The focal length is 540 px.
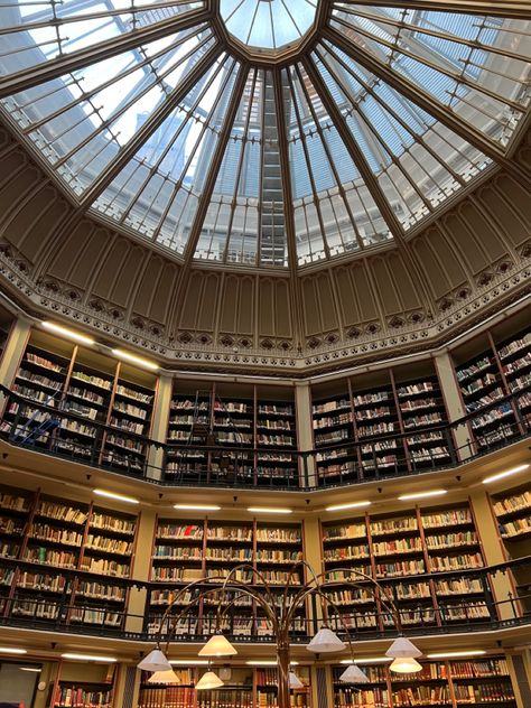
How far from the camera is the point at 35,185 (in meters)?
8.14

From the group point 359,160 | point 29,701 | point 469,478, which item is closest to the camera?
point 29,701

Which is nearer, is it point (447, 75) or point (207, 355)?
point (447, 75)

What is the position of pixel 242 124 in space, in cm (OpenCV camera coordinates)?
(-39, -387, 907)

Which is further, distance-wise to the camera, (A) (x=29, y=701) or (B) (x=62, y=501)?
(B) (x=62, y=501)

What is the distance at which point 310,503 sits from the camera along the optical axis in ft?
26.6

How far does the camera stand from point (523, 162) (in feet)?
25.6

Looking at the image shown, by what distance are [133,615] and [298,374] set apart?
4823 millimetres

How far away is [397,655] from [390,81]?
25.1 ft

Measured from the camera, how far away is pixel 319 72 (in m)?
8.61

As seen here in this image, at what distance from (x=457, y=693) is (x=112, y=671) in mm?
4277

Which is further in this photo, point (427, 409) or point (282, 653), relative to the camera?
point (427, 409)

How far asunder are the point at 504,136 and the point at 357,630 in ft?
23.7

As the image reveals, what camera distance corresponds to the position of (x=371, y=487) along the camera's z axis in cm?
770

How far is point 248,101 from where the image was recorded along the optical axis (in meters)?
8.93

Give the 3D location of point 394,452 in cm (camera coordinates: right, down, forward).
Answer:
(202, 153, 841)

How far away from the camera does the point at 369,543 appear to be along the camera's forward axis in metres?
7.66

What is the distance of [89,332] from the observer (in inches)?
346

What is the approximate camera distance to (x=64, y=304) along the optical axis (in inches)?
344

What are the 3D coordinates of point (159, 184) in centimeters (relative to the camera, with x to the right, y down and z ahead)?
(-181, -291, 920)

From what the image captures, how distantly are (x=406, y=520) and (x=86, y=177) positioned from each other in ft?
23.7

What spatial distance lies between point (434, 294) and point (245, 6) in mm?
5548

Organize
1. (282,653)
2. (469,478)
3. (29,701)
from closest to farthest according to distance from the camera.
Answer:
(282,653), (29,701), (469,478)
